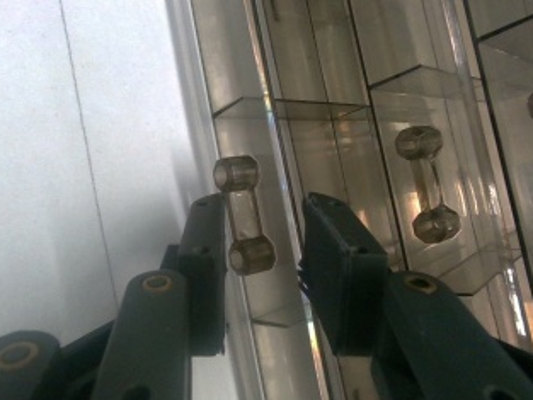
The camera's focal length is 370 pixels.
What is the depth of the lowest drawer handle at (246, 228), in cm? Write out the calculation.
Real size ≈ 3.4 cm
Endpoints: (232, 156), (255, 271)
Size in the image = √((255 − 232)² + (271 − 156)²) = 117 px
Distance from the camera = focal length × real size / size in the image = 370 × 3.4 / 117 = 10.8 cm
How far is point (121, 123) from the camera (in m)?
0.111
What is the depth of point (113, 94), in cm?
11.1
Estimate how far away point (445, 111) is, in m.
0.108
